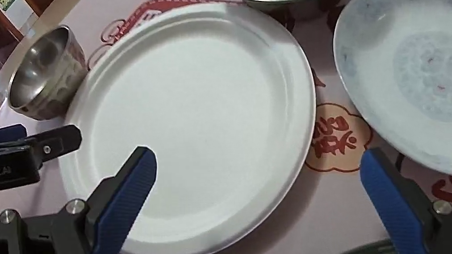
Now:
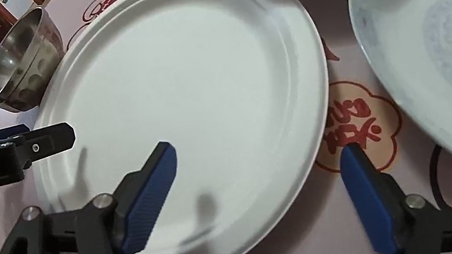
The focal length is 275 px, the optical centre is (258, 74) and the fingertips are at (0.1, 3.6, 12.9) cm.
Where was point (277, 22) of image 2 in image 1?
[277, 56]
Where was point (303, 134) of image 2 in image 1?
[296, 145]
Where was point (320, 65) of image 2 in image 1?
[310, 91]
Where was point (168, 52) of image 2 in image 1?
[185, 76]
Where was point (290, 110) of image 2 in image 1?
[286, 125]
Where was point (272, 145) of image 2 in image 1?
[271, 152]
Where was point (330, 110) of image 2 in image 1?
[316, 124]
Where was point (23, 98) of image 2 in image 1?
[49, 108]
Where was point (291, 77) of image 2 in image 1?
[288, 100]
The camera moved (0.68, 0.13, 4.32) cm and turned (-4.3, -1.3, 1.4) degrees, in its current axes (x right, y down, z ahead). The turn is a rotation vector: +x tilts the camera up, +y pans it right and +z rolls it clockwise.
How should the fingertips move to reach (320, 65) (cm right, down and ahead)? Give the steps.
Match in image 1: (310, 91)
Lens distortion: small
With the camera's turn undone = (310, 91) rotated by (4.3, 1.3, -1.4) degrees = (317, 69)
Shift in y = 69 − 65 = 4 px, too small to triangulate
Estimated depth ≈ 13.9 cm
Right of the camera = (x − centre x) × depth ÷ focal length = (320 − 258) × 13.9 ÷ 275 = 3.1 cm
Down from the camera = (y − centre y) × depth ÷ focal length = (65 − 74) × 13.9 ÷ 275 = -0.5 cm
Offset = (right, down, depth) − fingertips = (3.1, -0.5, 13.9) − (0.1, 3.6, 12.9) = (3.0, -4.1, 1.0) cm
Between the fingers? no
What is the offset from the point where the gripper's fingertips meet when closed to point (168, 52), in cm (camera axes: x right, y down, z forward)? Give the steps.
Match in image 1: (185, 76)
Lens distortion: too large to triangulate
Estimated depth ≈ 19.2 cm
Right of the camera ≈ -6.6 cm
Down from the camera ≈ -1.6 cm
Offset = (right, down, depth) − fingertips = (-6.6, -1.6, 19.2) − (0.1, 3.6, 12.9) = (-6.7, -5.2, 6.3) cm
Between the fingers? no
